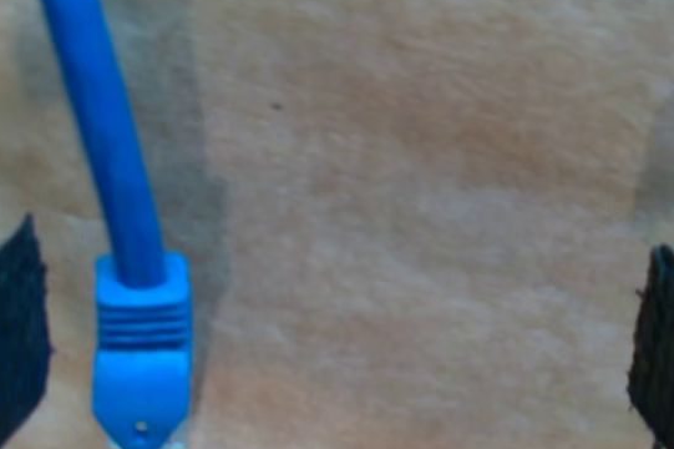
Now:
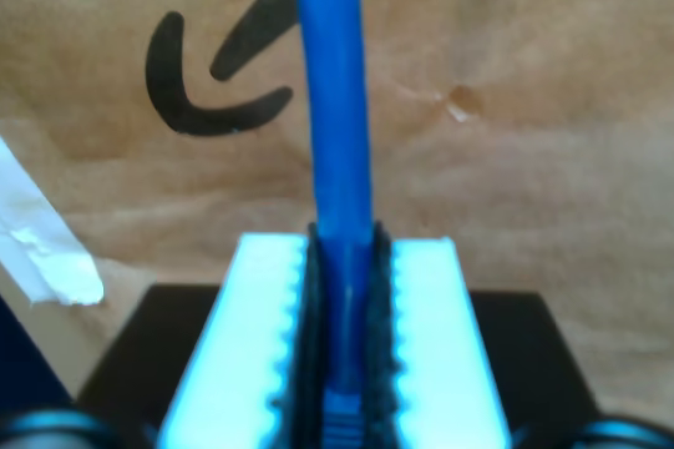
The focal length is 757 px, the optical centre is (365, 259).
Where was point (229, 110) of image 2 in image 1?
out of view
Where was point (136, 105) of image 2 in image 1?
out of view
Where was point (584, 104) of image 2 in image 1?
out of view
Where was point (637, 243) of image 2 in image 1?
out of view
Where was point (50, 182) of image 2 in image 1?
out of view
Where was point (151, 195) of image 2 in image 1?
out of view
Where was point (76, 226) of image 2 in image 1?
out of view
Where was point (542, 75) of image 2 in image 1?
out of view
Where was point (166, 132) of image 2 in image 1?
out of view
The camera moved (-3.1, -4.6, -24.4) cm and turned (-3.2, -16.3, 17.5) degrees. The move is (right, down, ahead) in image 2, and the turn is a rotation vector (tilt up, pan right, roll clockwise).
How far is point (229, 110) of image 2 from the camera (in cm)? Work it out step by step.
Same point in image 1: out of view, so can't triangulate
Depth ≈ 30.3 cm
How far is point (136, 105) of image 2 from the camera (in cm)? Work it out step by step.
Same point in image 1: out of view, so can't triangulate
Depth ≈ 30.7 cm
